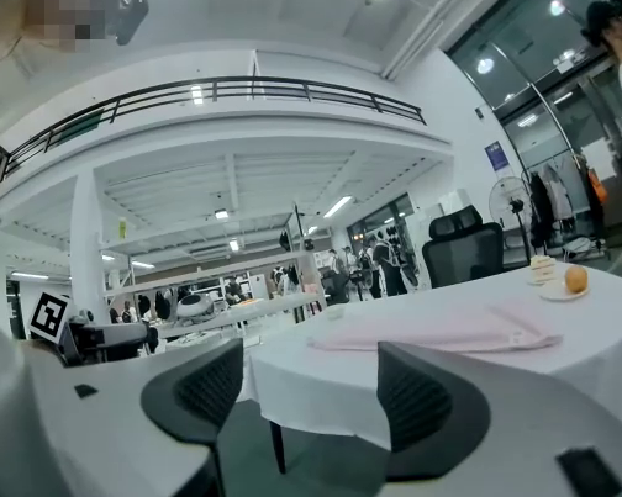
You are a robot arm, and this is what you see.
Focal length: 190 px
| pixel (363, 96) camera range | 275 centimetres |
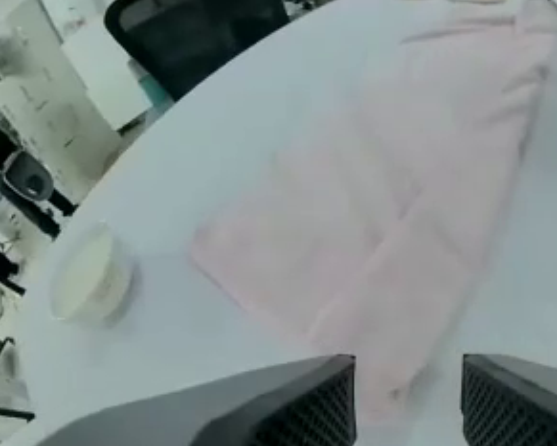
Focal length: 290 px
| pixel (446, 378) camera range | 13 centimetres |
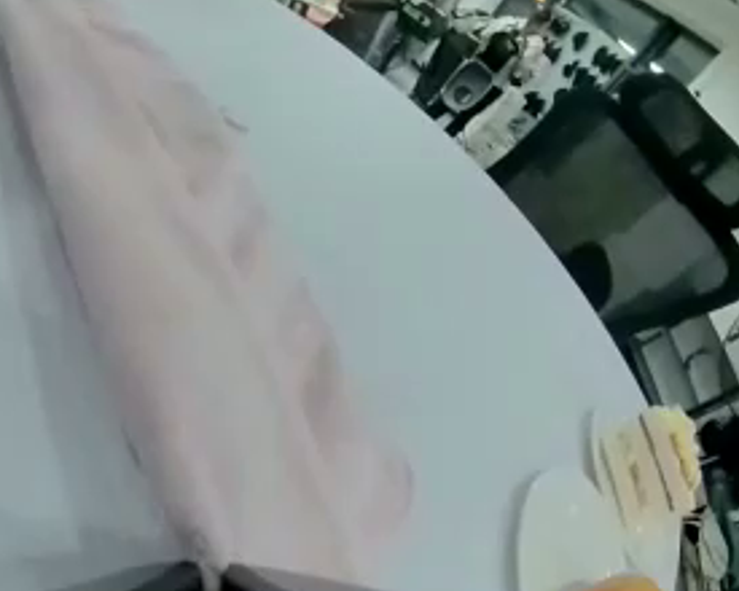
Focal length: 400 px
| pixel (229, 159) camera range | 26 centimetres |
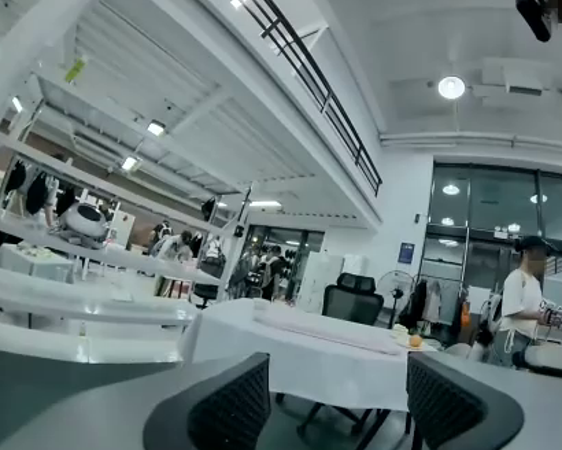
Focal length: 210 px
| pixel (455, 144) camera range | 363 centimetres |
